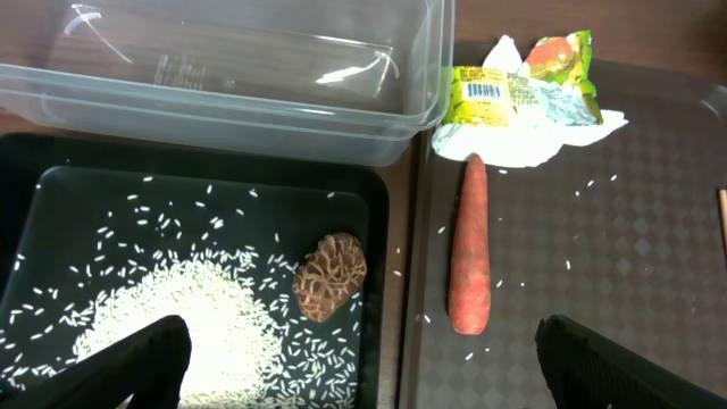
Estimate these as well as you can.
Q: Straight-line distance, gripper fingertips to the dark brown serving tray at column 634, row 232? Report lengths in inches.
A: Approx. 12.0 inches
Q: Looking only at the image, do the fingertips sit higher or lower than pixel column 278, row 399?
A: Higher
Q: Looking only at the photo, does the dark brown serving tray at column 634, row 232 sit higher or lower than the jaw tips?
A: Higher
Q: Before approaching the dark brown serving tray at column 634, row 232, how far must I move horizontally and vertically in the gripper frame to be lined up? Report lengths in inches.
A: 8.8 inches to the right, 3.2 inches down
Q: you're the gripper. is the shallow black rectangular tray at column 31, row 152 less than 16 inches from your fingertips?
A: Yes
